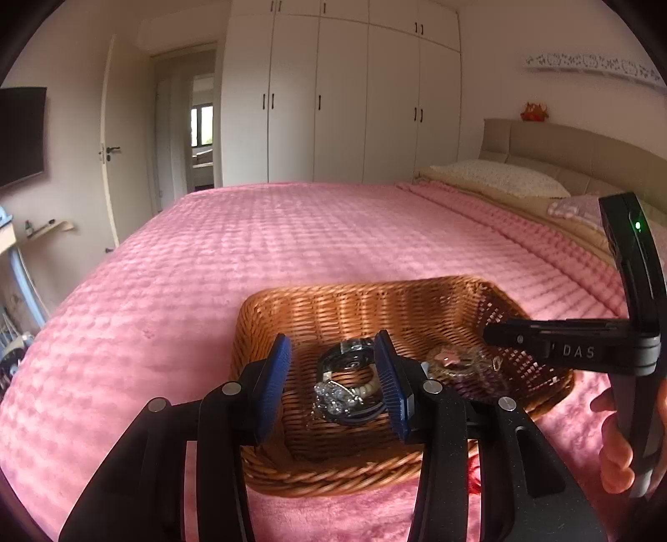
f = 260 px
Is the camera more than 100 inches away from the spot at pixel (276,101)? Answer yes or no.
No
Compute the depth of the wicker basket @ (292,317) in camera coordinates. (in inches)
About 10.0 inches
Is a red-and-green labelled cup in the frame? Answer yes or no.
No
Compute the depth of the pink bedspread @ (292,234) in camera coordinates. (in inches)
About 21.9 inches
